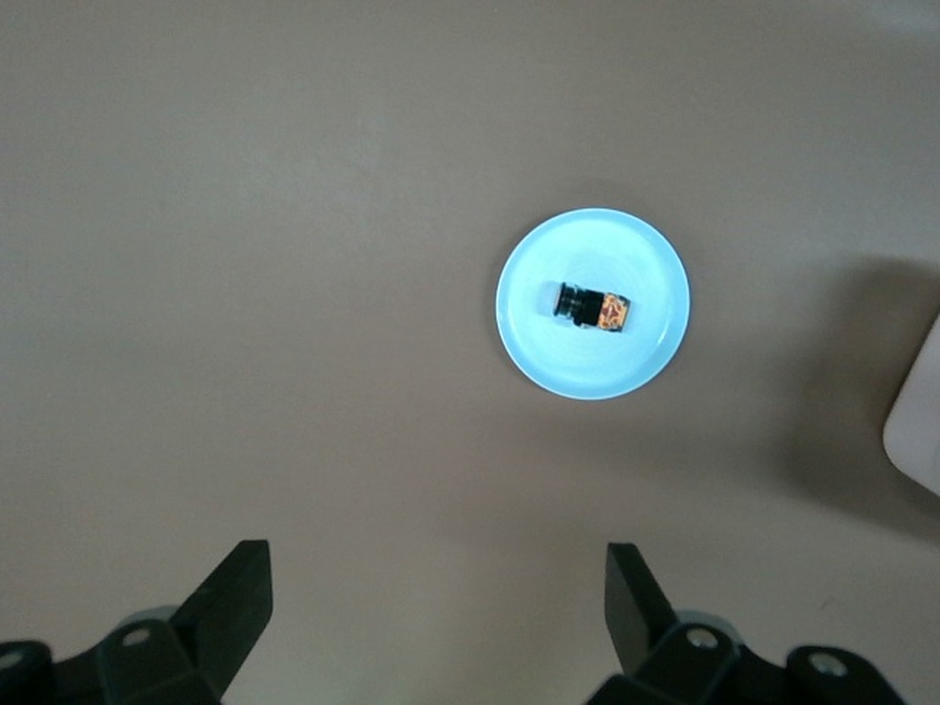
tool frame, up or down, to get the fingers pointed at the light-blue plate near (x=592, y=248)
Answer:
up
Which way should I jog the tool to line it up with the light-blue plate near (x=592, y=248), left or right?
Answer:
right
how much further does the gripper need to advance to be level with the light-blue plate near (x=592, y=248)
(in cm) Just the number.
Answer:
40.4
